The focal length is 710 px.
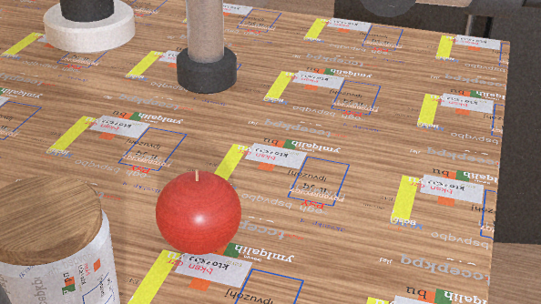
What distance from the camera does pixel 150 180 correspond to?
700mm

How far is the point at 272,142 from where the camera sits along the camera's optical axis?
0.76 meters

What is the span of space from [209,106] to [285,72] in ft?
0.42

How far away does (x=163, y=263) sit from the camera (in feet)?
1.97

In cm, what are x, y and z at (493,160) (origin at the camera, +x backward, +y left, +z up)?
(-74.1, -23.0, -0.9)

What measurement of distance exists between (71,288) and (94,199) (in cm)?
5.8

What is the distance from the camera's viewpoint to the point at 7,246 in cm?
42.3

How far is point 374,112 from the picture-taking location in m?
0.82

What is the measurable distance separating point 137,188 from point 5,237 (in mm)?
261

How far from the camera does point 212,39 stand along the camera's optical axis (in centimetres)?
82.6

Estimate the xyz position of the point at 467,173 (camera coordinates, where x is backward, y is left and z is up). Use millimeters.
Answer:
(-721, -199, -22)

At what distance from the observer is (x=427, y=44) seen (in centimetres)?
97.8

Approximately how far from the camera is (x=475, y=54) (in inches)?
37.57

